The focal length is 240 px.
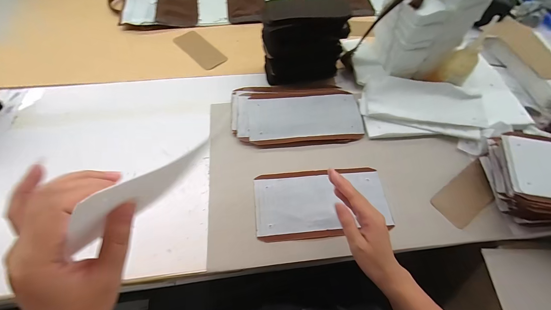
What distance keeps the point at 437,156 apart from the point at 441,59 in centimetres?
22.7

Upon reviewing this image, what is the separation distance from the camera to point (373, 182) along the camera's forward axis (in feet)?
1.56

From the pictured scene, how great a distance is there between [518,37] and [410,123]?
49.4 centimetres

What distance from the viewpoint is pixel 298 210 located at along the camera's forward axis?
1.470 ft

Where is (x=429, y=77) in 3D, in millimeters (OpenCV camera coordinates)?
(371, -188, 572)

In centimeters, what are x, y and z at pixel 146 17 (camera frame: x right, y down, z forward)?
(-37.5, -40.1, 69.0)

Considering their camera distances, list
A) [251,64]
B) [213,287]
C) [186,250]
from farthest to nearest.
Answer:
1. [251,64]
2. [213,287]
3. [186,250]

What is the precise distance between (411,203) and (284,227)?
0.881 feet

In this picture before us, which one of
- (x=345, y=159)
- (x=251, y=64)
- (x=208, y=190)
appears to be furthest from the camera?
(x=251, y=64)

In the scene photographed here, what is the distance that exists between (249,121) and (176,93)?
211 millimetres

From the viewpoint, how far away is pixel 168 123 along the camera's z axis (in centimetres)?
58.7

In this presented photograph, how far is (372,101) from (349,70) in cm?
13.5

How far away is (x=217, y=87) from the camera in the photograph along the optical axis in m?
0.59

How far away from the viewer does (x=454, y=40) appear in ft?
1.68

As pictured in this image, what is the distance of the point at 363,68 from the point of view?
56.4 centimetres

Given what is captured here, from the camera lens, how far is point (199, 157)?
0.49 meters

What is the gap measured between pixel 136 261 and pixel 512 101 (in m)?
0.83

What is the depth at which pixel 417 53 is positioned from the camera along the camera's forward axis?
0.55 m

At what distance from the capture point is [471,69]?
0.51 metres

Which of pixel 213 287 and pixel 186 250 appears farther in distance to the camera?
pixel 213 287

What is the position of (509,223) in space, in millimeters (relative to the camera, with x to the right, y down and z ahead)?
(435, 128, 441)

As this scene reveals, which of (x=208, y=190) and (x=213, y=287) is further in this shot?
(x=213, y=287)

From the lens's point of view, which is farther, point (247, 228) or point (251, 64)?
point (251, 64)
